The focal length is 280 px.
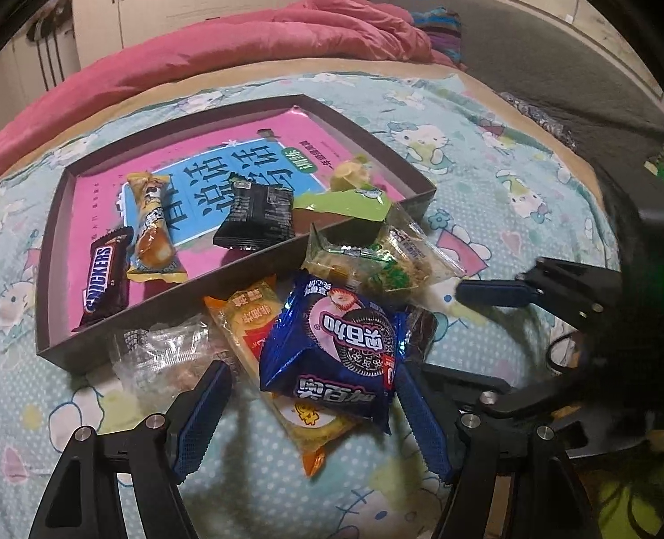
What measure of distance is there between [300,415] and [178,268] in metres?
0.113

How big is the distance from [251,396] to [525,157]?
0.542 meters

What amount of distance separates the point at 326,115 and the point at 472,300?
0.254 meters

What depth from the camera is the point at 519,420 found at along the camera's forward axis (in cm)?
8.3

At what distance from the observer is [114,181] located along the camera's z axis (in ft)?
0.669

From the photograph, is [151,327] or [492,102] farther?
[492,102]

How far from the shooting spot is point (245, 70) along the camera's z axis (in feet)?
1.482

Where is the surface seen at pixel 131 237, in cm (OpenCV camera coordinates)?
(-14.3, -2.6, 15.8)

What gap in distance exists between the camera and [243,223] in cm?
16.2

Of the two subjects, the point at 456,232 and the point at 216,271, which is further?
the point at 456,232

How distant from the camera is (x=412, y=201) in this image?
19.6cm

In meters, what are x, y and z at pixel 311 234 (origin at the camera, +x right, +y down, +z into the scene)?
(-0.011, -0.018, 0.145)

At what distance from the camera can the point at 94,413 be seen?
0.097 m

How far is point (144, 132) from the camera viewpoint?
0.729 feet

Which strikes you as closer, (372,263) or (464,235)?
(372,263)

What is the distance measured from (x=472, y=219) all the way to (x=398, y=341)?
16.5cm

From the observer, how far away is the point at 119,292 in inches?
5.06
